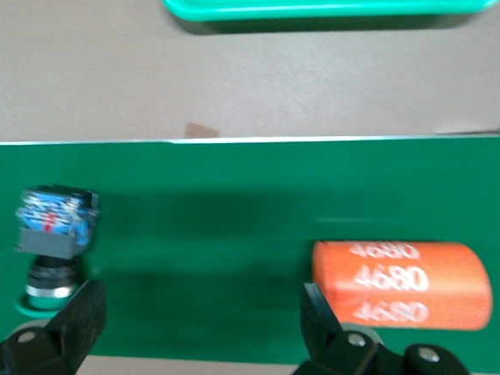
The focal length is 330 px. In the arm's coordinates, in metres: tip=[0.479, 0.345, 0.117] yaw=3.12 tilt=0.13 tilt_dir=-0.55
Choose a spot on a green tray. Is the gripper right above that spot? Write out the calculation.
Green tray: at (209, 228)
Going straight down, the gripper lands at: (219, 256)
Error right in the image ≈ -0.006 m
Error up in the image ≈ 0.019 m
Image right, in the arm's axes = (cos(yaw), sin(yaw)) = (cos(3.12), sin(3.12)) = (-1.000, 0.022)
Image up, in the arm's axes = (-sin(yaw), cos(yaw)) = (-0.022, -1.000)
Move = error right × image right + error up × image up = -0.006 × (-1.000, 0.022) + 0.019 × (-0.022, -1.000) = (0.006, -0.019) m
Target = tip + move = (0.479, 0.345) + (0.006, -0.019) = (0.485, 0.326) m
Length of the move = √(0.006² + (-0.019)²) = 0.01992 m
Lined up (within 0.02 m)? 0.01992 < 0.02, so yes
